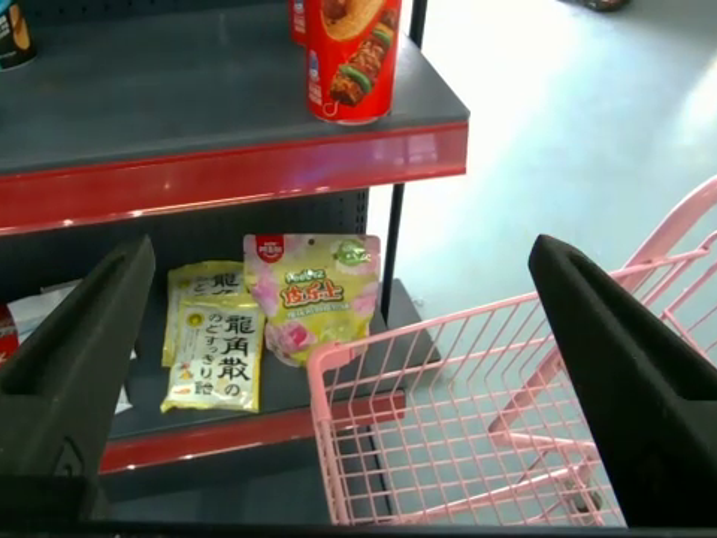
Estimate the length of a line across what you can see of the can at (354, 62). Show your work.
Actual span ≈ 6.0 cm
Endpoints: (308, 62), (395, 62)
Span in pixels = 395 - 308 = 87 px
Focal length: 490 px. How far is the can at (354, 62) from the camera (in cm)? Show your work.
Depth = focal length * actual span / span in pixels = 490 * 6.0 / 87 = 33.8 cm
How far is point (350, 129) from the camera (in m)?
0.361
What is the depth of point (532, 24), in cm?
272.2
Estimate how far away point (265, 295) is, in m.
0.638
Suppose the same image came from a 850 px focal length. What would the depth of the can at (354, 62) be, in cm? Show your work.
Depth = focal length * actual span / span in pixels = 850 * 6.0 / 87 = 58.6 cm
